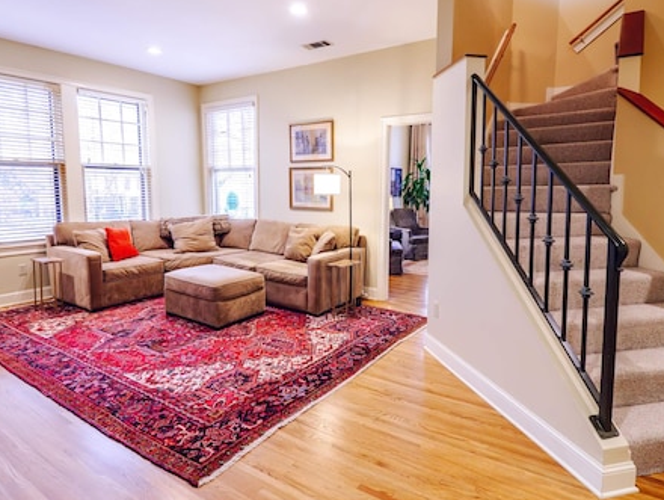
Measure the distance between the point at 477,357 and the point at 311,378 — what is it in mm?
1090

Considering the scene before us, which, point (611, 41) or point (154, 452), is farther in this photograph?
point (611, 41)

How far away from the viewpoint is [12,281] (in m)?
4.74

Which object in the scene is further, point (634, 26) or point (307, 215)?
point (307, 215)

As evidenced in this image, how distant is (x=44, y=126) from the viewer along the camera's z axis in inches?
193

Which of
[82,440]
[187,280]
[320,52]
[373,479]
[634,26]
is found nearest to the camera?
[373,479]

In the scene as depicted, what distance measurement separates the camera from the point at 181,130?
6317 millimetres

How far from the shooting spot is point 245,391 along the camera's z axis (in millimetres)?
2669

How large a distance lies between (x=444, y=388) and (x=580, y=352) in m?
0.90

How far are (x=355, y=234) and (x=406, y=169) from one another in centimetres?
392

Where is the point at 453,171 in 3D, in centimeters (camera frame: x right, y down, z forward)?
(86, -55, 292)

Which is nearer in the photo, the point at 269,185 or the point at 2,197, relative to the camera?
the point at 2,197

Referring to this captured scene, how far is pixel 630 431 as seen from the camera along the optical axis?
74.5 inches

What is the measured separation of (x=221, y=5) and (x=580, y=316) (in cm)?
361

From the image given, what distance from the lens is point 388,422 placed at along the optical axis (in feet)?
7.70

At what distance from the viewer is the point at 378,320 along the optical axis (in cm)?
410

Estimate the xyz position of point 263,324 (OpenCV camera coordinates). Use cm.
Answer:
(-63, 68, 397)

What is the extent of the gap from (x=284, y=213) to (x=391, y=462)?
4162 mm

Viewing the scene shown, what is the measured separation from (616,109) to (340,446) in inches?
113

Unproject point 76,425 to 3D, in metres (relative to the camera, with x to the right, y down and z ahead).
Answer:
(-1.39, 0.95, 2.37)

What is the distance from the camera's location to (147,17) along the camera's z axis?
3839 millimetres

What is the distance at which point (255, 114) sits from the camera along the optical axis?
5.88m

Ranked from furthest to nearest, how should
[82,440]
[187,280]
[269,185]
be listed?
[269,185] > [187,280] > [82,440]
